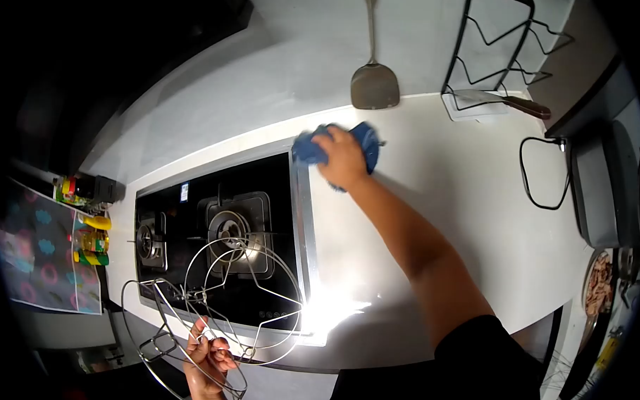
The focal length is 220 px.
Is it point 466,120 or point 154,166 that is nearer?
point 466,120

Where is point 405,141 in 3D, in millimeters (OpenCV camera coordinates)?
(184, -125, 433)

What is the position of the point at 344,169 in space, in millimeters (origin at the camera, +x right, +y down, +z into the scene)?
(46, -56, 396)

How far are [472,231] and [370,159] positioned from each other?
0.26 m

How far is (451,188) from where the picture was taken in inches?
15.32

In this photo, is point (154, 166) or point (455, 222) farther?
point (154, 166)

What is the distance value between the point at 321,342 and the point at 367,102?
1.694 feet

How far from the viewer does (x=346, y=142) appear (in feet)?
1.36

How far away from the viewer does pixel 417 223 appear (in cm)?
29.5

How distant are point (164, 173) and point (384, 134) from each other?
715 mm

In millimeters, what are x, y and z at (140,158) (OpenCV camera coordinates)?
(-771, -172, 682)

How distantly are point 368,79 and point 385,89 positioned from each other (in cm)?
3.9

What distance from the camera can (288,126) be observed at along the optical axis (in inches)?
19.98

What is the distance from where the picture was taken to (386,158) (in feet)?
1.45

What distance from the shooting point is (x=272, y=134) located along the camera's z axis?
51.9 centimetres

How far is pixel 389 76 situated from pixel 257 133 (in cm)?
35.6

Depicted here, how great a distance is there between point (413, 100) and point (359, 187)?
0.879ft

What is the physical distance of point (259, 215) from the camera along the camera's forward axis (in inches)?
18.91

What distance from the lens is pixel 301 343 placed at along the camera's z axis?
42.1 cm

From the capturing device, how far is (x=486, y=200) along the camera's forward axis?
35.9 cm
